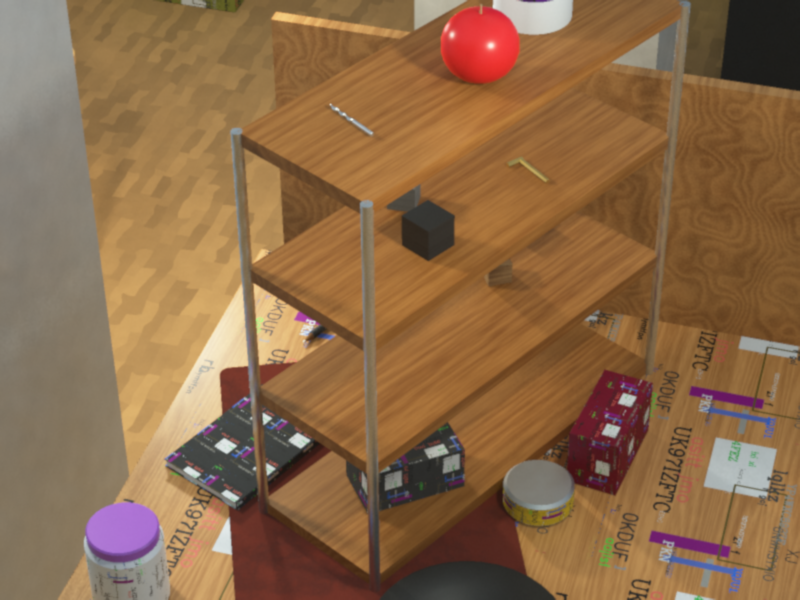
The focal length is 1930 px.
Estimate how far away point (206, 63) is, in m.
4.279
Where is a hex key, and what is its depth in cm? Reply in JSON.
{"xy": [528, 167], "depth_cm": 221.9}
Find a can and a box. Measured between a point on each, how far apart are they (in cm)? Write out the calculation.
Can: pixel (538, 492), depth ~ 229.1 cm
Box: pixel (609, 431), depth ~ 230.6 cm
Gap in the image plane ~ 11.2 cm
Depth gap = 230.6 - 229.1 = 1.5 cm
Distance = sqrt(gap in the image plane**2 + depth gap**2) = sqrt(11.2**2 + 1.5**2) = 11.3 cm
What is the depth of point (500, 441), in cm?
238.6
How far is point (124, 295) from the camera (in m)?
3.648
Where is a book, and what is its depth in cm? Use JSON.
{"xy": [233, 456], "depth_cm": 237.5}
